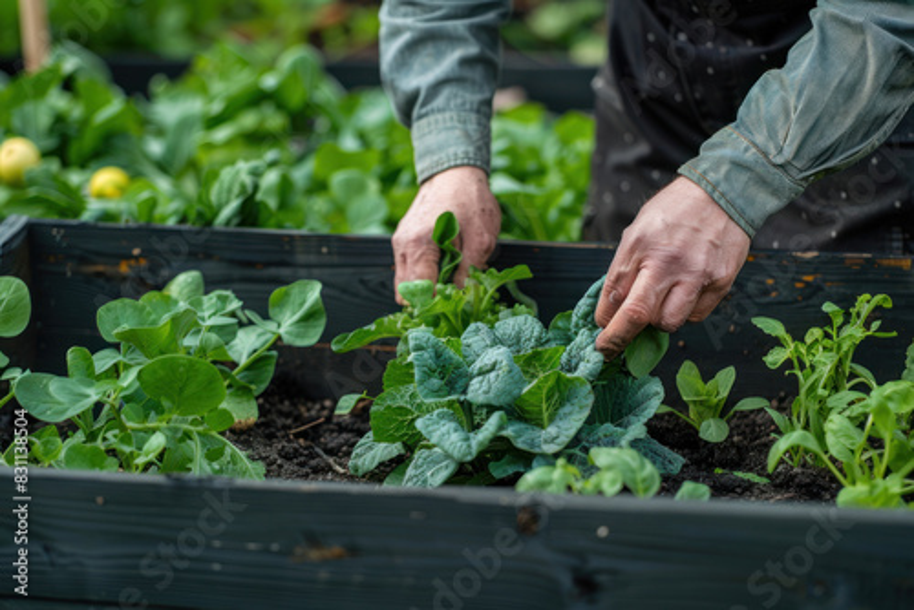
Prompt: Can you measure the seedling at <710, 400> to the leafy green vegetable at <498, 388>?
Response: approximately 25 cm

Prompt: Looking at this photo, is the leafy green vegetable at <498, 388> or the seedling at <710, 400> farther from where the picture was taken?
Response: the seedling

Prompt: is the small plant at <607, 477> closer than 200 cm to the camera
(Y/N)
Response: Y

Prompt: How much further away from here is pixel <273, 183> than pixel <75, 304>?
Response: approximately 23 cm

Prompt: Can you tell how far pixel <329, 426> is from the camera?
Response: approximately 134 cm

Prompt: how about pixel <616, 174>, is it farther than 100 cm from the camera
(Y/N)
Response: Y

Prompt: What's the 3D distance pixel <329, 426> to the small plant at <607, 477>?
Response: approximately 43 cm

